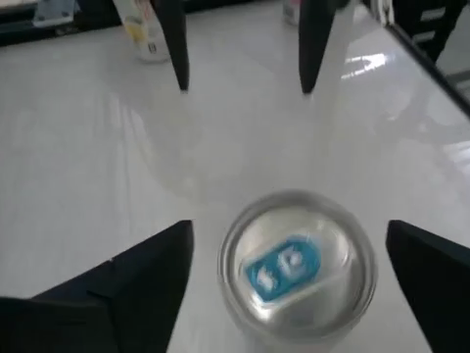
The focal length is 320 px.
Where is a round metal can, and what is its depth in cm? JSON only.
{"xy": [299, 220], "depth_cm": 27.1}
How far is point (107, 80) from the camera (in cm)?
38.6
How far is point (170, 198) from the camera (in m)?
0.287
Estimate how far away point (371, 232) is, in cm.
26.6
